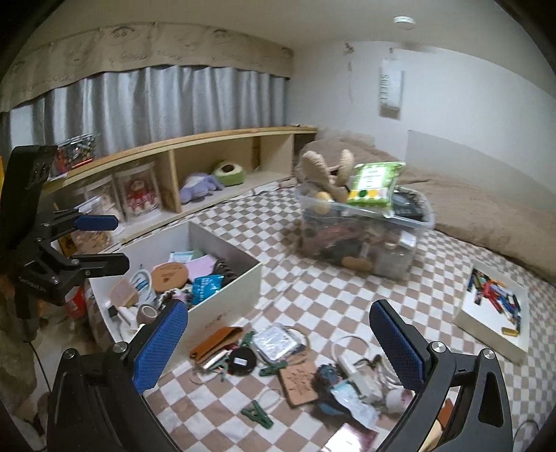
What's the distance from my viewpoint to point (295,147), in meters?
1.191 meters.
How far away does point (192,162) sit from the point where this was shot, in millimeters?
959 millimeters.
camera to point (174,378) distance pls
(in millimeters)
281 millimeters.
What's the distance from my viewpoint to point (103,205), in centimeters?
56.6 centimeters.
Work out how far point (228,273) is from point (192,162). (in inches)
30.9 inches.
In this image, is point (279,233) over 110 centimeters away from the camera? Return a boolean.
False
